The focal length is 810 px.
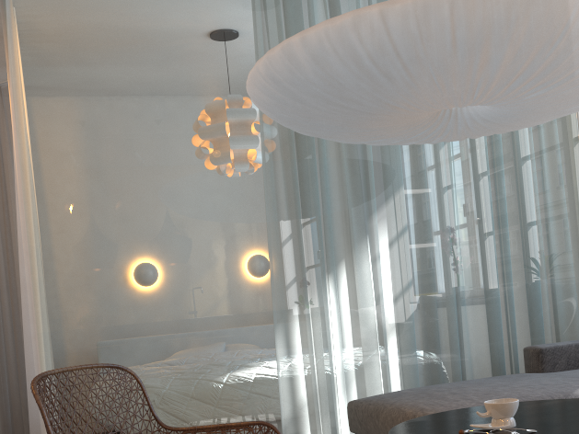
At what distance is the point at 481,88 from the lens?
2525 mm

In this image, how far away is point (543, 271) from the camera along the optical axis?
4271mm

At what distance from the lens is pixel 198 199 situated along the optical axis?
380 centimetres

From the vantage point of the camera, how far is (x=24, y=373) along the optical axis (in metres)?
6.22

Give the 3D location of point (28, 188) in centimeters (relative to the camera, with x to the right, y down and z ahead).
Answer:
(-112, -11, 359)

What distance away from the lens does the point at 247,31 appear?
3.98 metres

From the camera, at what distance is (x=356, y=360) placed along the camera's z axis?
3904 millimetres

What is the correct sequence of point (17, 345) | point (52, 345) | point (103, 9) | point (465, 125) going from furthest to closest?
point (17, 345), point (103, 9), point (52, 345), point (465, 125)

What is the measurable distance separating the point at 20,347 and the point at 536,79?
4878 millimetres

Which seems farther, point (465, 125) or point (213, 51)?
point (213, 51)

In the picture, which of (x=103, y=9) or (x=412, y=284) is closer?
(x=103, y=9)

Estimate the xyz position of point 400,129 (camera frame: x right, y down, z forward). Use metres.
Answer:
(0.40, -0.31, 2.98)

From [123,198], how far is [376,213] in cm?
122

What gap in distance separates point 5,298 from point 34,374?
7.21 ft

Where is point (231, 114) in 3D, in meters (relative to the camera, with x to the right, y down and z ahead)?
(-0.27, -0.47, 3.90)

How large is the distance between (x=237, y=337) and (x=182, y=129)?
0.99 meters

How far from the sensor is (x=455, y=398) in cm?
310

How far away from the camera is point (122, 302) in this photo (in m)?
3.63

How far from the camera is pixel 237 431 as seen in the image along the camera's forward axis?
291cm

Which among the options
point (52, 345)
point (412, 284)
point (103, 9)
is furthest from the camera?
point (412, 284)

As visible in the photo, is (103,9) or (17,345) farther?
(17,345)

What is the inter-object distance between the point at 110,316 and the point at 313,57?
66.7 inches

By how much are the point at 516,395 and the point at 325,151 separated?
62.1 inches
